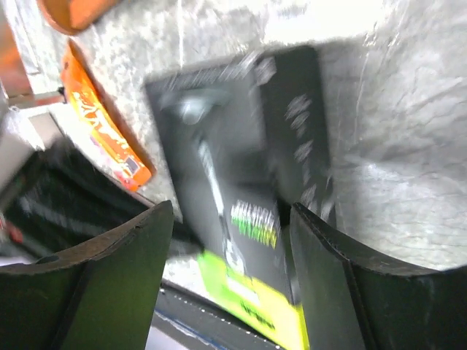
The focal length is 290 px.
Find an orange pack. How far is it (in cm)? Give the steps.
Location: (133, 174)
Endpoints: (62, 60), (139, 186)
Size in the image = sqrt((139 - 62)^2 + (186 - 60)^2) = 148 px
True size ≈ 18.5 cm
Depth = focal length * true size / size in the image = 290 * 18.5 / 148 = 36.2 cm
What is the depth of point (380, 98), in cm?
14.9
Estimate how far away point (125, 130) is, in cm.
32.7
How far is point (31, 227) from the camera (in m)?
0.176
